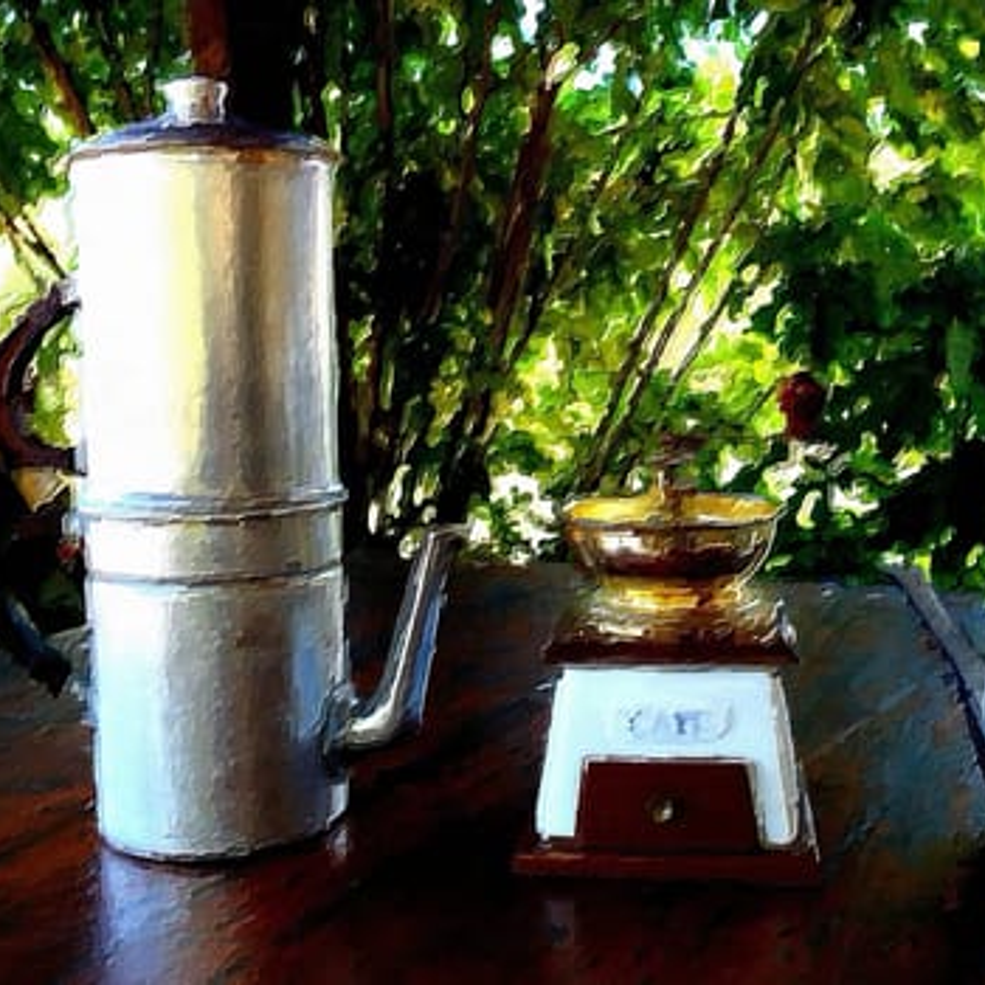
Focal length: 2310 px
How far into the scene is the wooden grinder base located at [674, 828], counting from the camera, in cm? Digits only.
89.8
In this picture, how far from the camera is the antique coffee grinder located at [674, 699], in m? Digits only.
0.896
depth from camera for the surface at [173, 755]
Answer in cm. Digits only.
90.3
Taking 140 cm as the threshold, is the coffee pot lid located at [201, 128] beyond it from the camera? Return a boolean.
false
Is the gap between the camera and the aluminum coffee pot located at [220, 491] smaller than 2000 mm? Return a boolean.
true
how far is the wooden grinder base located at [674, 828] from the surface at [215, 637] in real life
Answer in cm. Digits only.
19.3
